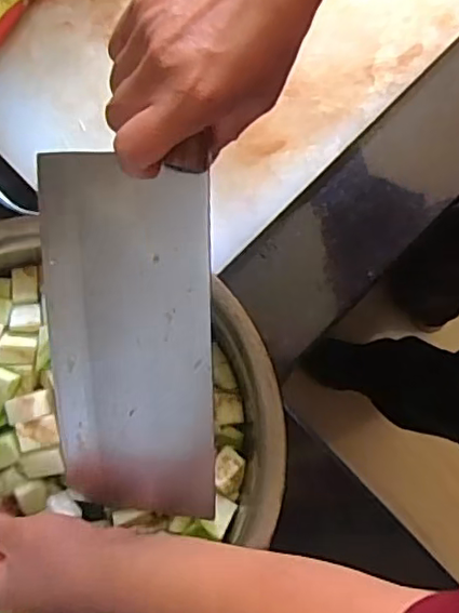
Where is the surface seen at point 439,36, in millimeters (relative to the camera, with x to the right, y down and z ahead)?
(182, -236, 535)

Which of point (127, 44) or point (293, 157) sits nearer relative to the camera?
point (127, 44)

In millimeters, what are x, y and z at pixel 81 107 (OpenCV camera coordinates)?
(-124, -166, 515)

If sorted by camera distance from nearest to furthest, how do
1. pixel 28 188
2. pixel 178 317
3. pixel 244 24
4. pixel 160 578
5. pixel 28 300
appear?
pixel 244 24, pixel 160 578, pixel 178 317, pixel 28 300, pixel 28 188

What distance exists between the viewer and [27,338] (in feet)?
1.413

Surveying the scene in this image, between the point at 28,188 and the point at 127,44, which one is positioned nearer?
the point at 127,44

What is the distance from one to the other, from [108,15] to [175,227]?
0.922 feet

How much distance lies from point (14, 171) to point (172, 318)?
0.746ft

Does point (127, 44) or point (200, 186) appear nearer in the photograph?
point (127, 44)

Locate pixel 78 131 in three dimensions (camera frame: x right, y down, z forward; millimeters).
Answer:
(-126, -146, 514)

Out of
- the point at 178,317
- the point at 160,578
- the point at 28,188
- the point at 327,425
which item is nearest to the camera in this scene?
the point at 160,578

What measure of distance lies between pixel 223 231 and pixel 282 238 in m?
0.055

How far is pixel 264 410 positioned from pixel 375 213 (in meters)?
0.217

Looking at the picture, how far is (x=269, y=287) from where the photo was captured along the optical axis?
0.519 m

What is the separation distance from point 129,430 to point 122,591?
9.3 centimetres

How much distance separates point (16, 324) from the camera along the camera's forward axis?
16.90 inches

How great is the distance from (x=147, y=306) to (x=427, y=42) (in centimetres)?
35.6

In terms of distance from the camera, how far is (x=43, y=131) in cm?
50.9

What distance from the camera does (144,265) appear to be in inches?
14.40

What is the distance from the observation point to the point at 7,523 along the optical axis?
408 millimetres

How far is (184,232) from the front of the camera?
35.3 cm

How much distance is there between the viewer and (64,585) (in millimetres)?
359

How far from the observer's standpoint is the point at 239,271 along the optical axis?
0.518 m
